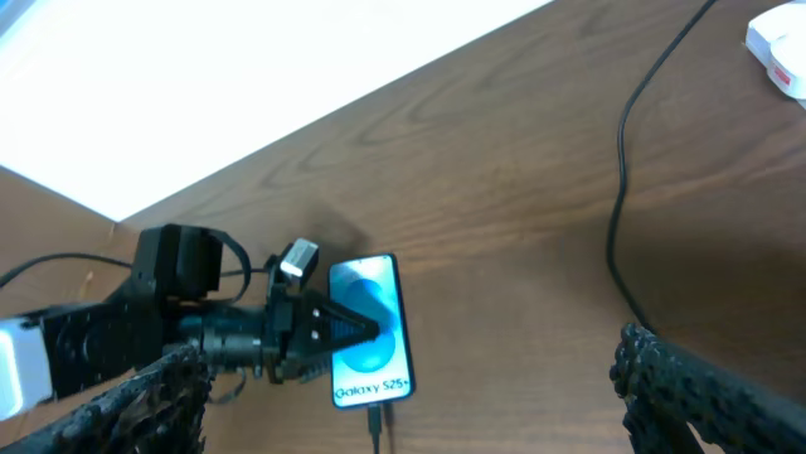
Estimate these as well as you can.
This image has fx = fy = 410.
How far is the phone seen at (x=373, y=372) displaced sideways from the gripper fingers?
2.6 centimeters left
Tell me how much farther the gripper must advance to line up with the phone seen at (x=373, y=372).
around 22.8 centimeters
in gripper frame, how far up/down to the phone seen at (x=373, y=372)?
22.2 centimeters down
